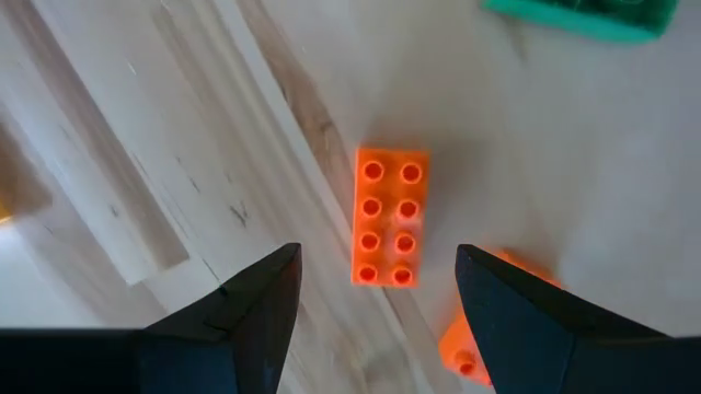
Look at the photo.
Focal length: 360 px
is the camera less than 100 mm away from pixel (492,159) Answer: No
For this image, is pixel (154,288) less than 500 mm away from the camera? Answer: Yes
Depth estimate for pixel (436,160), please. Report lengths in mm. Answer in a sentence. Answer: Pixel (436,160) sits about 175 mm away.
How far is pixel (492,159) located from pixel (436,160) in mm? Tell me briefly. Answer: Around 27 mm, point to point.
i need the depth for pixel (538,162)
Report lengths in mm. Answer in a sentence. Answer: It's about 172 mm away.
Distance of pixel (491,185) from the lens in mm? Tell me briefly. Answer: About 176 mm from the camera.
